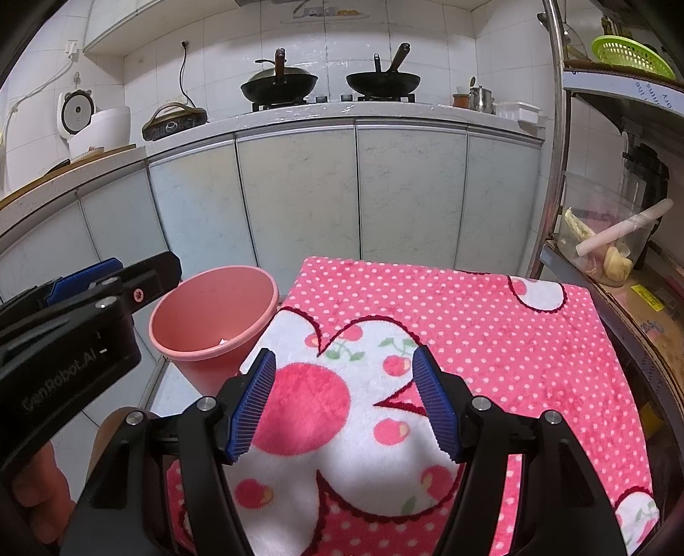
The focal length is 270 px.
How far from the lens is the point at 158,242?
0.843m

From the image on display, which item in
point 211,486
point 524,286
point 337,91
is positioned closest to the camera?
point 211,486

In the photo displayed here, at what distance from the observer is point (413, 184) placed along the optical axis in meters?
0.851

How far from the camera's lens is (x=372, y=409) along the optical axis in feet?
0.757

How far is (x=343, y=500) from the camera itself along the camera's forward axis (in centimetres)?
15.4

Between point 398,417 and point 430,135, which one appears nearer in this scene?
point 398,417

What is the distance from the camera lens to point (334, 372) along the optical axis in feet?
0.890

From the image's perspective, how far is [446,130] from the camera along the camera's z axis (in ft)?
2.443

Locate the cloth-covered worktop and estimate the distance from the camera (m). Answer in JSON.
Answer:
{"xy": [493, 326], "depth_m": 0.307}

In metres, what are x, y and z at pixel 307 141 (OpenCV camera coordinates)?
(-0.110, -0.434, 0.760)

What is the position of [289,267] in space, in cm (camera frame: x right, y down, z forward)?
(-20.1, -4.2, 100.5)

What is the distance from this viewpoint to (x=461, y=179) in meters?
0.842

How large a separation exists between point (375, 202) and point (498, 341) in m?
0.692

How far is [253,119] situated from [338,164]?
321mm

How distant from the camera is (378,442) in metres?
0.200

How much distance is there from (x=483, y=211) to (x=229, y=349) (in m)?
0.989

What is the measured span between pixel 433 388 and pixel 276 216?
0.883 m

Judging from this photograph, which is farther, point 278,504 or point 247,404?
point 278,504
